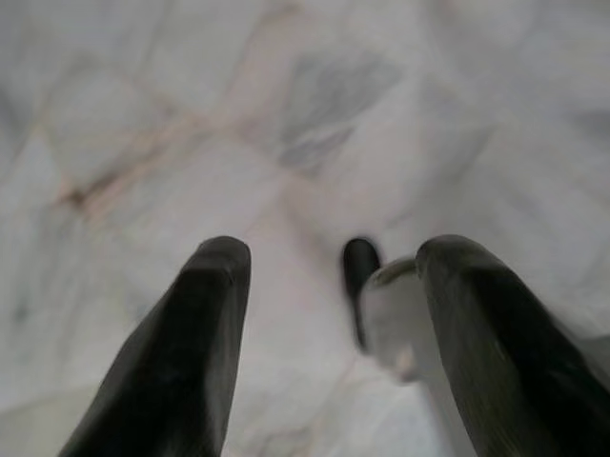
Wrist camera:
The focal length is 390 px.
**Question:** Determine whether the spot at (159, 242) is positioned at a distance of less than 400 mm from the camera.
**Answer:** no

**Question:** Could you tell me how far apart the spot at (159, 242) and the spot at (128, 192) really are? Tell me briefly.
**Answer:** About 105 mm, straight-line.

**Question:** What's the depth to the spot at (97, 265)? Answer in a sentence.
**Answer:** The spot at (97, 265) sits about 676 mm away.

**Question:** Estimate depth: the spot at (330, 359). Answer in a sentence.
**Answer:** It's 649 mm away.

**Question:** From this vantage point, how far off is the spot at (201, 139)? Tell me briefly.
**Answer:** Around 672 mm.

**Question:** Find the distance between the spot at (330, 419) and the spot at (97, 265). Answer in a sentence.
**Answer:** My estimate is 480 mm.

